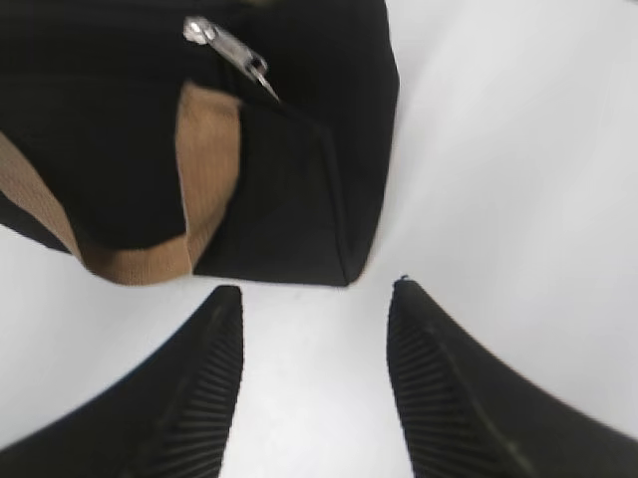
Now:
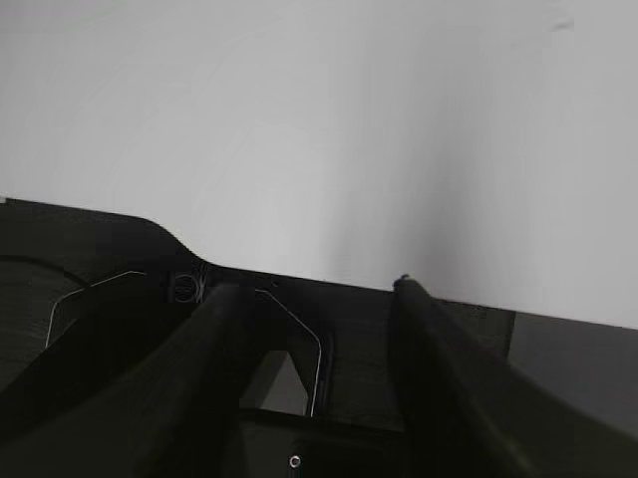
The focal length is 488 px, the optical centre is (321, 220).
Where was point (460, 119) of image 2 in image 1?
out of view
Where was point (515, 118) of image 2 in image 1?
out of view
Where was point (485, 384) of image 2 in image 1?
on the gripper
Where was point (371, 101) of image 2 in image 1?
out of view
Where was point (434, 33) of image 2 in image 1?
out of view
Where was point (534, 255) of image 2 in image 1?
out of view
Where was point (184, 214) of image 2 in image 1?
out of view
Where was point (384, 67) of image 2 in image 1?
out of view
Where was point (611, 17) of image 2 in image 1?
out of view
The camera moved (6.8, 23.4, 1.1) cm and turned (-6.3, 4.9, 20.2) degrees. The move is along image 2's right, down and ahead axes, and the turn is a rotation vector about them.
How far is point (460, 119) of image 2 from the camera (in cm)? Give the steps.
In image 1: out of view, so can't triangulate
Depth ≈ 30.8 cm
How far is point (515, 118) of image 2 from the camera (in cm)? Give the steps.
In image 1: out of view, so can't triangulate
Depth ≈ 30.5 cm
